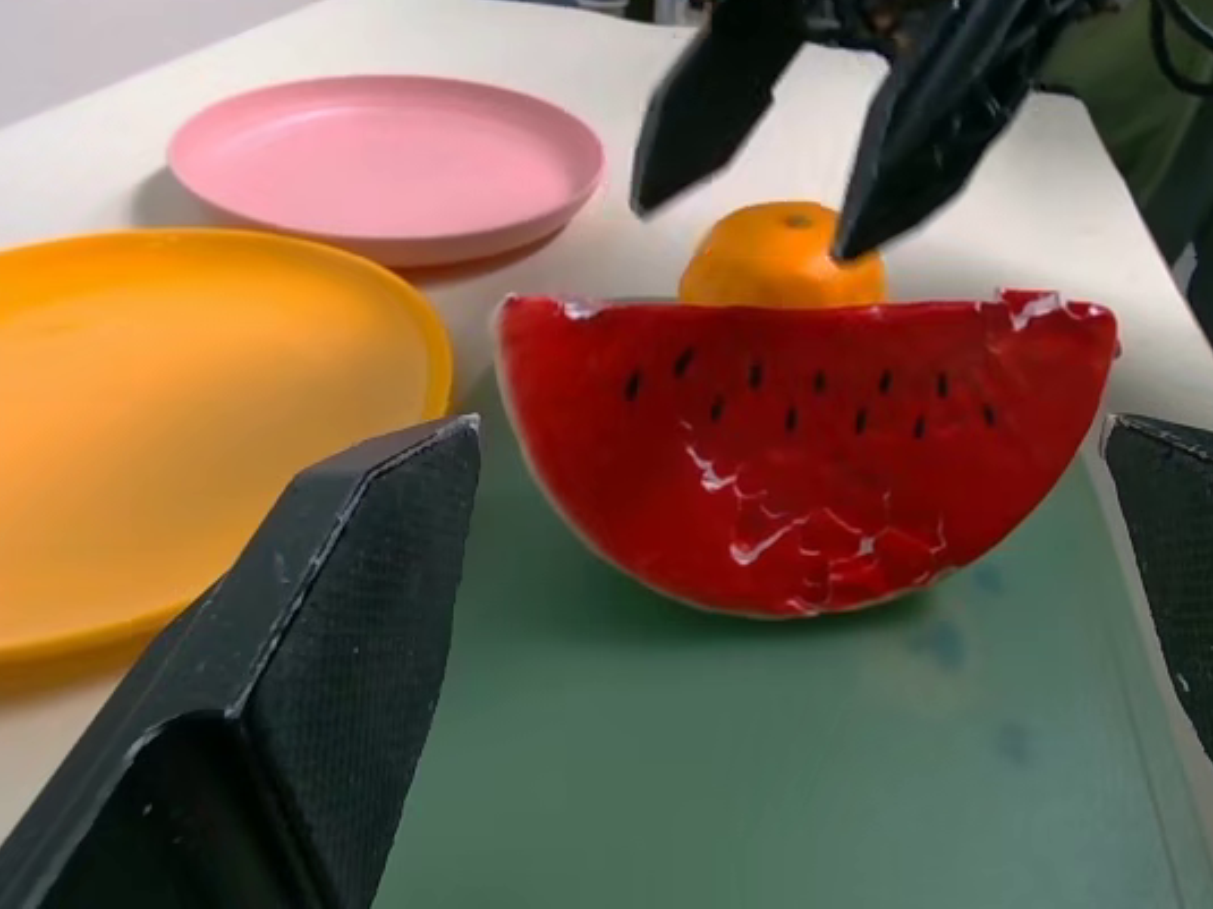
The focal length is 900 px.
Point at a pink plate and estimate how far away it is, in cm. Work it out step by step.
Position in the image: (397, 171)
Edges: (168, 158), (596, 182)
Span in pixels = sqrt((596 - 168)^2 + (182 - 158)^2) = 429 px
Physical span: about 19.2 cm
Distance from the camera = focal length * physical span / span in pixels = 900 * 19.2 / 429 = 40.3 cm
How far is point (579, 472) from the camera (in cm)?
21.3
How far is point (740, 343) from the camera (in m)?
0.216
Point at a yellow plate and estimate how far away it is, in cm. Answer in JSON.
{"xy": [175, 370], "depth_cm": 29.5}
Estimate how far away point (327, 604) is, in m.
0.065
